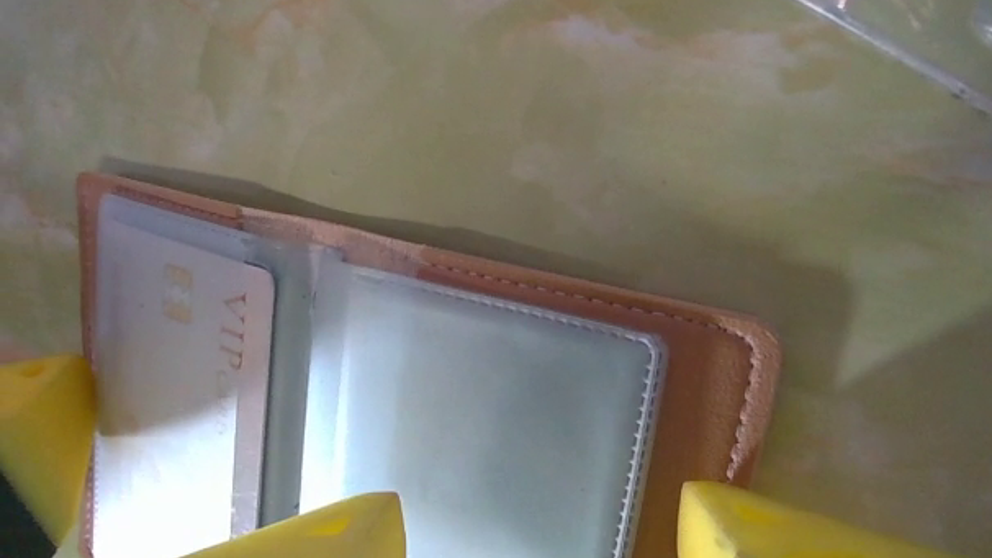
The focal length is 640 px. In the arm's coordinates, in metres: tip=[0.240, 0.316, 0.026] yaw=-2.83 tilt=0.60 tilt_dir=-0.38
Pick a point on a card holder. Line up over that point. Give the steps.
Card holder: at (493, 390)
Going straight down, the gripper lands at: (575, 486)
Error right in the picture ≈ -0.015 m
Error up in the picture ≈ 0.015 m
Picture right, in the arm's axes = (cos(yaw), sin(yaw)) = (cos(-2.83), sin(-2.83)) = (-0.952, -0.307)
Picture up, in the arm's axes = (-sin(yaw), cos(yaw)) = (0.307, -0.952)
Move = error right · picture right + error up · picture up = -0.015 · (-0.952, -0.307) + 0.015 · (0.307, -0.952) = (0.019, -0.010) m
Goal = tip + move = (0.240, 0.316) + (0.019, -0.010) = (0.259, 0.306) m
Length of the move = √(0.019² + (-0.010)²) = 0.021 m
Lined up before the move (within 0.02 m)? 0.021 ≥ 0.02, so no
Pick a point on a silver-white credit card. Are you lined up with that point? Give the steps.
Silver-white credit card: at (184, 319)
Going straight down, the gripper lands at: (575, 486)
Error right in the picture ≈ -0.089 m
Error up in the picture ≈ 0.024 m
Picture right, in the arm's axes = (cos(yaw), sin(yaw)) = (cos(-2.83), sin(-2.83)) = (-0.952, -0.307)
Picture up, in the arm's axes = (-sin(yaw), cos(yaw)) = (0.307, -0.952)
Move = error right · picture right + error up · picture up = -0.089 · (-0.952, -0.307) + 0.024 · (0.307, -0.952) = (0.092, 0.004) m
Goal = tip + move = (0.240, 0.316) + (0.092, 0.004) = (0.332, 0.320) m
Length of the move = √(0.092² + 0.004²) = 0.092 m
Lined up (within 0.02 m)? 0.092 ≥ 0.02, so no
